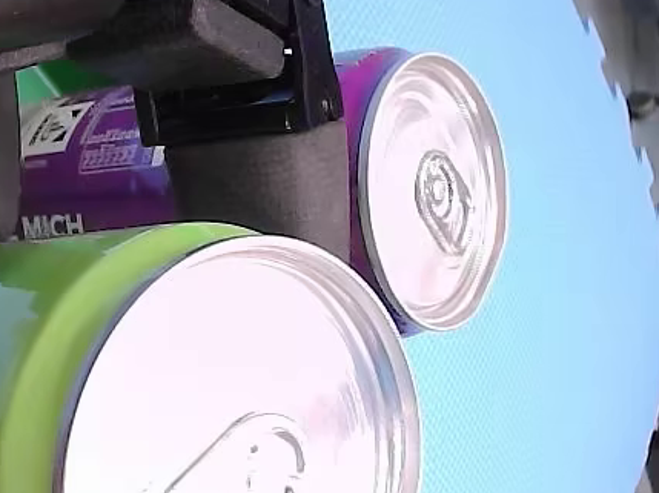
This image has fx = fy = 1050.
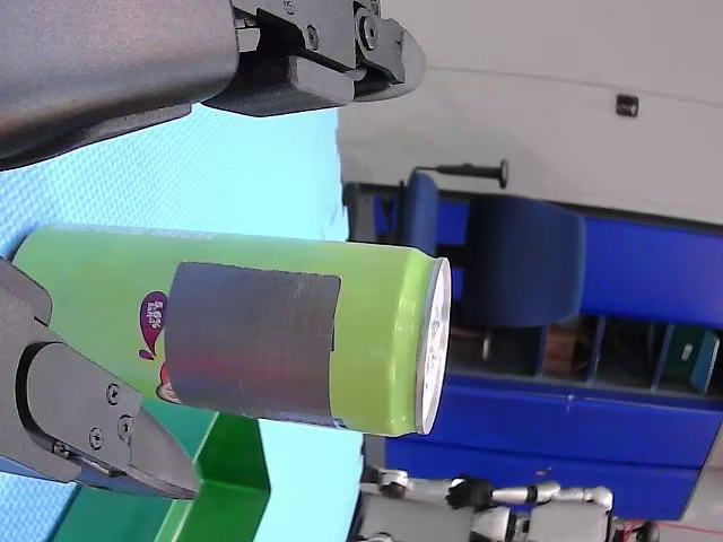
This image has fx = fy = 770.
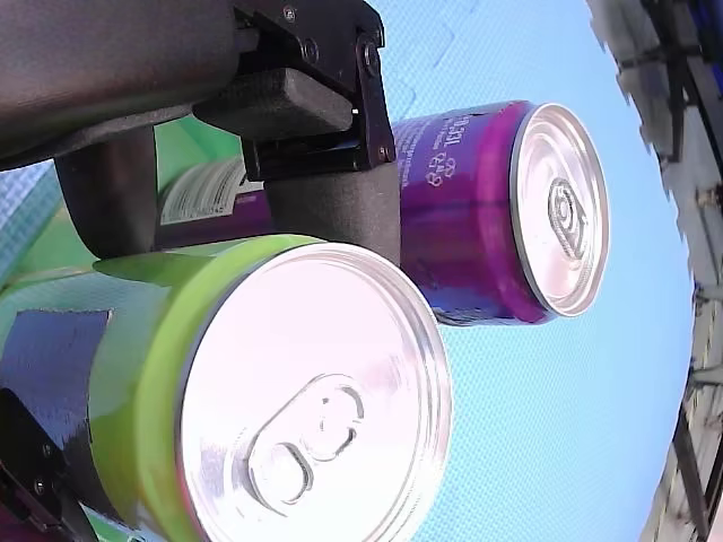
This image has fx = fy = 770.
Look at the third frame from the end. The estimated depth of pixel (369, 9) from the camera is 424 mm.
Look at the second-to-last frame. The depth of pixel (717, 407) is 2703 mm.
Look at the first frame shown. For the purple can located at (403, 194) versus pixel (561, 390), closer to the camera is the purple can located at (403, 194).
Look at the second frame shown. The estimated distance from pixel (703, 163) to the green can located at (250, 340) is 2425 mm.
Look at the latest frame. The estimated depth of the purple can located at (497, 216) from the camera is 161 mm.
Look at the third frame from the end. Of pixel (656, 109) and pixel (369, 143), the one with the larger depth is pixel (656, 109).
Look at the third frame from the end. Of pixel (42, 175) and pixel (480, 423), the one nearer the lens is pixel (42, 175).
